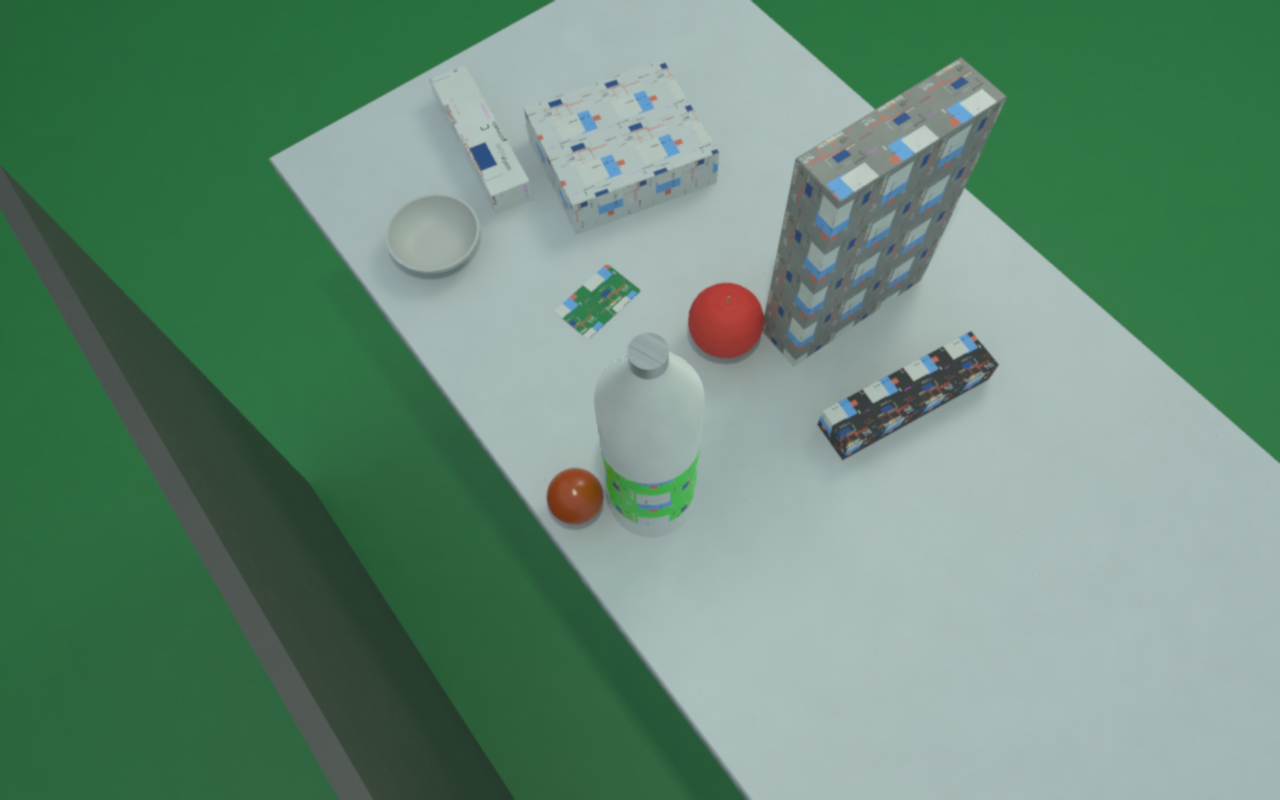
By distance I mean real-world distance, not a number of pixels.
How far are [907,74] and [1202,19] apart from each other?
74.6 centimetres

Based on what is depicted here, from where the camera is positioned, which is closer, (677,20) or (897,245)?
(897,245)

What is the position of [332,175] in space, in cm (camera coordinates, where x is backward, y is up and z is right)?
(-113.9, 27.1, -37.2)

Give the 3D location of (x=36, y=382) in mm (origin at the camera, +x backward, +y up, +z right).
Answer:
(-1911, 36, -1224)

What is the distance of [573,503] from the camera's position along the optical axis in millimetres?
900

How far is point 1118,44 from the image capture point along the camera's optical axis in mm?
2244

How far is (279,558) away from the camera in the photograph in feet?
3.21

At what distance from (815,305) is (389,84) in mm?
1665

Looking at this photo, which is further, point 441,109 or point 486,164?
point 441,109

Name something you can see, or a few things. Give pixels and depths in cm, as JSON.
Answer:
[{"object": "card", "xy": [597, 301], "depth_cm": 105.5}, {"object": "bowl", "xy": [432, 233], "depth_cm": 109.5}]

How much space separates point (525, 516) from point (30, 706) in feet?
2.99

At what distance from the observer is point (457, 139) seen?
1147 mm

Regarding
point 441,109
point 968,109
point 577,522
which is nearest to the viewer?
point 968,109

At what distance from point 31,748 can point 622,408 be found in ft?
4.87

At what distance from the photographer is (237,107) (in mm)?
2212

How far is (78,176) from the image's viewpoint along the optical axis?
7.000 feet

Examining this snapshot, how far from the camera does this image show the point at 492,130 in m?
1.12

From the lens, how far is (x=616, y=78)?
3.680ft
